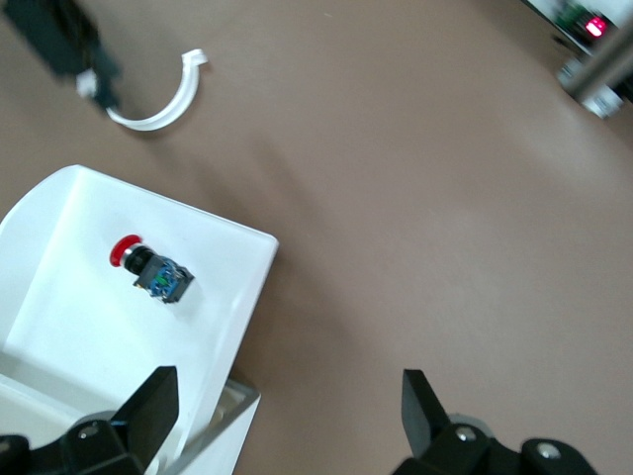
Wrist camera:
Input: quick check: the red cap left or right of the tool tip
A) left
B) right
Output: A)
Input: Still short of the red cap after the jaws advance 0.1 m straight ahead?
A) No
B) Yes
Output: B)
